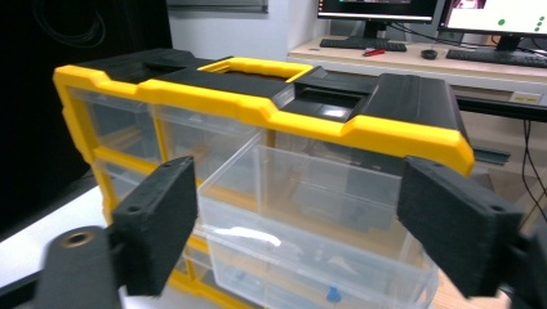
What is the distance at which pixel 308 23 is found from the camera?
4.982ft

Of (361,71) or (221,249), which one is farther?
(361,71)

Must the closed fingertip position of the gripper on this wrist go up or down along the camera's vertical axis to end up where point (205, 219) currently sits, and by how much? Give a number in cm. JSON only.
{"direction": "down", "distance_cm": 2.6}

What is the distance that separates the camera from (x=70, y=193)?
4.398ft

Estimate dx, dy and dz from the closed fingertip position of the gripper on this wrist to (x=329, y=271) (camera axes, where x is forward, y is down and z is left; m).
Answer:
(0.004, 0.042, -0.015)

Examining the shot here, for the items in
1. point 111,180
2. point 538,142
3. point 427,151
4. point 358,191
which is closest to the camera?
point 427,151

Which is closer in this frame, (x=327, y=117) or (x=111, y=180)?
(x=327, y=117)

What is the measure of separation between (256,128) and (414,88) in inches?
5.61

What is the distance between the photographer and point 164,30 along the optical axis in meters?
1.494

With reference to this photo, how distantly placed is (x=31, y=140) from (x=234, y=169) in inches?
54.85

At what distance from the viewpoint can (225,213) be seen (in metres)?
0.135

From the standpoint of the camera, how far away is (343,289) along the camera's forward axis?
115mm

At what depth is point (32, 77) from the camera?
3.706 ft

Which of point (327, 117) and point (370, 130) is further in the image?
point (327, 117)

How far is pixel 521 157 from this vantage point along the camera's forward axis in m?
1.180

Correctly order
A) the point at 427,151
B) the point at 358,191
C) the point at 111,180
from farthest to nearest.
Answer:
1. the point at 111,180
2. the point at 358,191
3. the point at 427,151

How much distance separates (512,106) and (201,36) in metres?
1.402

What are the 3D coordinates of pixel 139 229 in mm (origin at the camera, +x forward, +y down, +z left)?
(61, 16, 29)

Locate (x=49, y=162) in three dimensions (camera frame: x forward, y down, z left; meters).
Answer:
(1.245, 0.038, 0.998)

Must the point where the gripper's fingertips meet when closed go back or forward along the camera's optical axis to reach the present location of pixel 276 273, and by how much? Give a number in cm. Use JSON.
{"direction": "forward", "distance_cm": 4.6}

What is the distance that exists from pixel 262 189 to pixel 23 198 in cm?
145.1

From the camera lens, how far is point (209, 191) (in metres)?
0.160

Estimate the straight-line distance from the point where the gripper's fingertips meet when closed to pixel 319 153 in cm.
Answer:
9.6

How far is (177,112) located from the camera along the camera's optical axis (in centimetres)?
24.6

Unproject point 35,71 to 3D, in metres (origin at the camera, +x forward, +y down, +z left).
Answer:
(1.135, -0.339, 0.967)

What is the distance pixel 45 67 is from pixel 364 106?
1.434 m

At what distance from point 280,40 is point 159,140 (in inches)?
47.25
